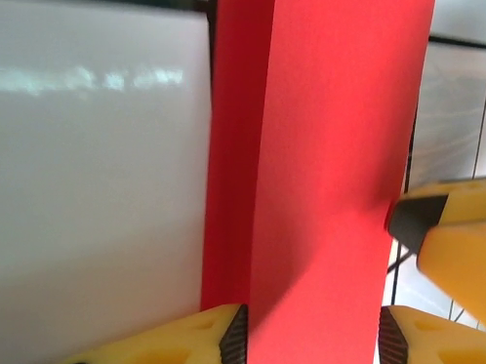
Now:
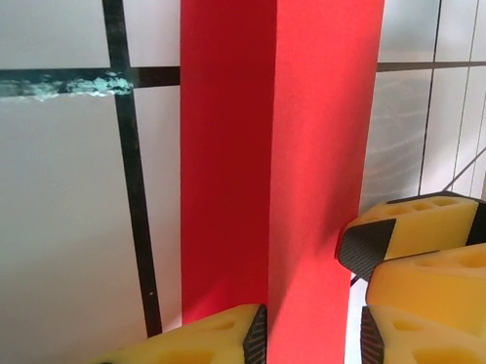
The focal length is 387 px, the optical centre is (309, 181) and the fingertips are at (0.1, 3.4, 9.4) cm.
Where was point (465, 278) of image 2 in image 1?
out of view
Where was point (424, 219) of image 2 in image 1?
[477, 195]
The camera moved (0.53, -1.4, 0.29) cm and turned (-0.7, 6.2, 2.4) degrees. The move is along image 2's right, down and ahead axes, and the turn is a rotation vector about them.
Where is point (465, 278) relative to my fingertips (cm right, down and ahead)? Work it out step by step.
In image 1: out of view, so can't triangulate
Depth by eye ≈ 10.3 cm
Right of the camera = (x − centre x) × depth ÷ focal length = (465 − 309) × 10.3 ÷ 387 = 4.2 cm
Down from the camera = (y − centre y) × depth ÷ focal length = (278 − 181) × 10.3 ÷ 387 = 2.6 cm
From the fingertips = (right, down, depth) − fingertips = (4.2, 2.6, 10.3) − (0.1, 3.4, 9.4) = (4.1, -0.8, 0.9) cm
Between the fingers? maybe
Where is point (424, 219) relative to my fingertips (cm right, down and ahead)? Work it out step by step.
In image 1: (477, 195)
Lens distortion: small
With the camera's turn undone = (477, 195) rotated by (0.7, -6.2, -2.4) degrees = (430, 184)
Shift in y = 184 − 219 = -35 px
Pixels from centre = 184 − 181 = 3 px
Depth = (focal length × move down − pixels from centre × move ahead) ÷ shift = (387 × (-1.4) − 3 × 0.29) ÷ (-35) = (-541.8 − 0.87) ÷ (-35) = -542.67 ÷ (-35) = 15.5 cm
Right of the camera = (x − centre x) × depth ÷ focal length = (424 − 309) × 15.5 ÷ 387 = 4.6 cm
Down from the camera = (y − centre y) × depth ÷ focal length = (219 − 181) × 15.5 ÷ 387 = 1.5 cm
From the fingertips = (right, down, depth) − fingertips = (4.6, 1.5, 15.5) − (0.1, 3.4, 9.4) = (4.5, -1.9, 6.1) cm
Between the fingers? no
